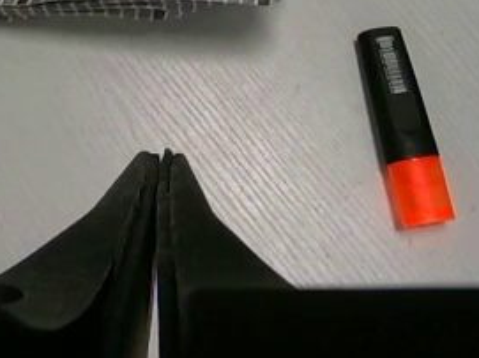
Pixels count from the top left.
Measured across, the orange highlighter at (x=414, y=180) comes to 2.7 cm.
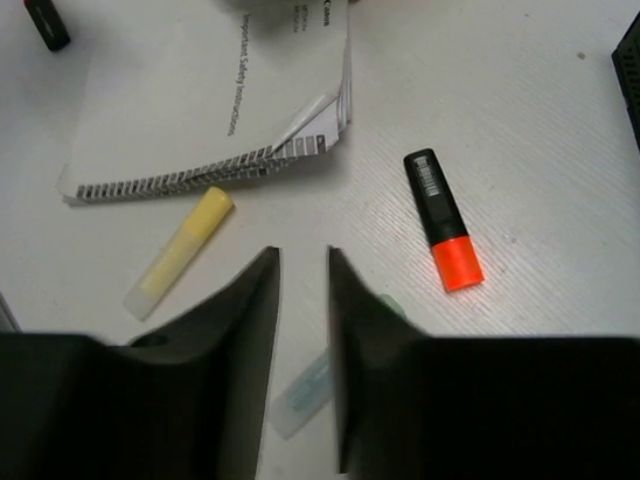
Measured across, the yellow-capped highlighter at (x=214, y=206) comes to 2.3 cm.
